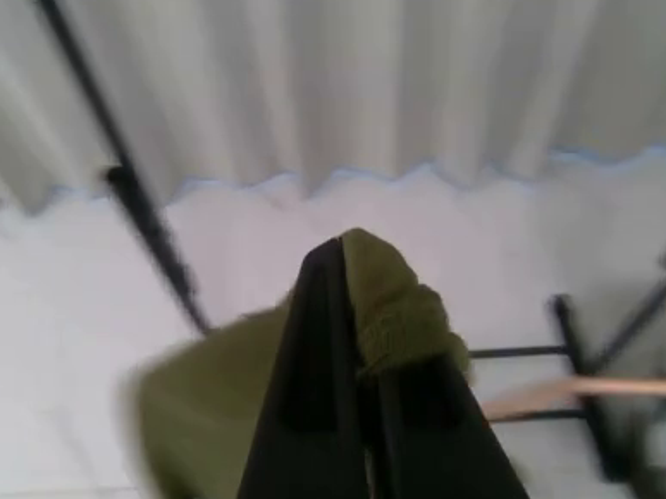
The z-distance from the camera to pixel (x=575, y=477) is 1.10 m.
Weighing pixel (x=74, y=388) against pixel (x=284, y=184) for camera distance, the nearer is pixel (x=74, y=388).
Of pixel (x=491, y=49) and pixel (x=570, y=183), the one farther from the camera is pixel (x=570, y=183).
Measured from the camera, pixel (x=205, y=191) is 1.53 m away.
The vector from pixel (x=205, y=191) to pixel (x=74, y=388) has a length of 0.62 m.
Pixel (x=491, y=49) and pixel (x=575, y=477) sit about 0.88 m from each other.
